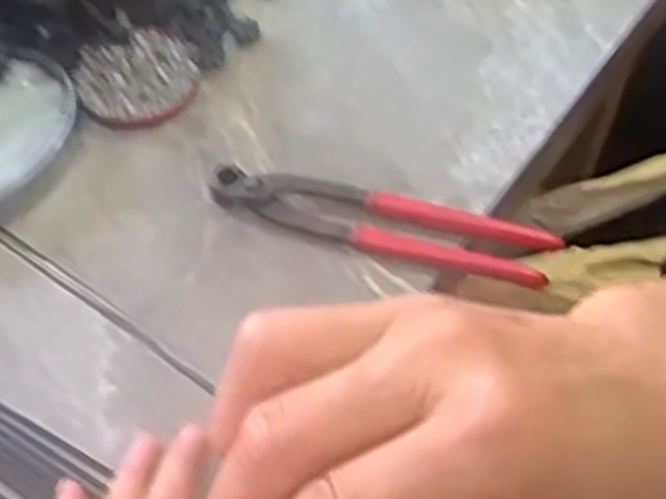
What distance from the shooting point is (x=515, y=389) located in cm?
20.8

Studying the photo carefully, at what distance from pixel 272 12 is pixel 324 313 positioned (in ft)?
1.489

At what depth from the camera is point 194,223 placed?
21.52 inches

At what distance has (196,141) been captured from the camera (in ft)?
1.906

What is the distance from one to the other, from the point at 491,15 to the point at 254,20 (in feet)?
0.535

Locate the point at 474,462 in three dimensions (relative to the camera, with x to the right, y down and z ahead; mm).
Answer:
(30, 45, 196)

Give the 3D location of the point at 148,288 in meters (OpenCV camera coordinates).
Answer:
(-0.106, 0.022, 0.526)

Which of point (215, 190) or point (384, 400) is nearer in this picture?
point (384, 400)

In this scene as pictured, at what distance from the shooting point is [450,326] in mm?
218

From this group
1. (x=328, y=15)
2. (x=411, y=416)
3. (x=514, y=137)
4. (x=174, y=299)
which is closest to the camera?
(x=411, y=416)

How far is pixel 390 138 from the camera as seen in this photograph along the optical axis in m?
0.578

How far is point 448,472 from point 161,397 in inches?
12.49

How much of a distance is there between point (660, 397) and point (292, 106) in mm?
392

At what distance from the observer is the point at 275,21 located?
2.083 ft

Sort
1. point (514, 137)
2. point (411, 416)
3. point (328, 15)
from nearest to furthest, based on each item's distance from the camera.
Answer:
point (411, 416), point (514, 137), point (328, 15)

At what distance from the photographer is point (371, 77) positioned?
2.012ft

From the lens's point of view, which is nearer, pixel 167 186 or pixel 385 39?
pixel 167 186

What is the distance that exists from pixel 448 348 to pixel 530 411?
0.023 m

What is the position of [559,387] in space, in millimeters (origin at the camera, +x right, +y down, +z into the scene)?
(52, 32, 215)

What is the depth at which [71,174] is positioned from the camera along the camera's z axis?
572 mm

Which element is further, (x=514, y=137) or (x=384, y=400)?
(x=514, y=137)

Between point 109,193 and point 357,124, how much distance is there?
0.524 ft

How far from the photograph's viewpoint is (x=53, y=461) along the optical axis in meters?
0.468
